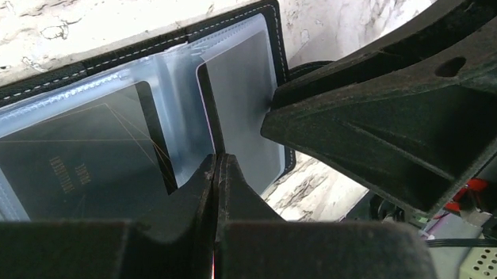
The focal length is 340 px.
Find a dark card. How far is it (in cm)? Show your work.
Position in the image: (86, 165)
Edges: (18, 197), (163, 138)
Apparent size = sqrt((163 - 18)^2 + (197 - 138)^2) = 157 px
True size: about 5.5 cm
Depth = focal length * true size / apparent size = 340 * 5.5 / 157 = 11.9 cm
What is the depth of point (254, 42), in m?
0.167
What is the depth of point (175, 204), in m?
0.089
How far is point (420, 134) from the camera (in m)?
0.134
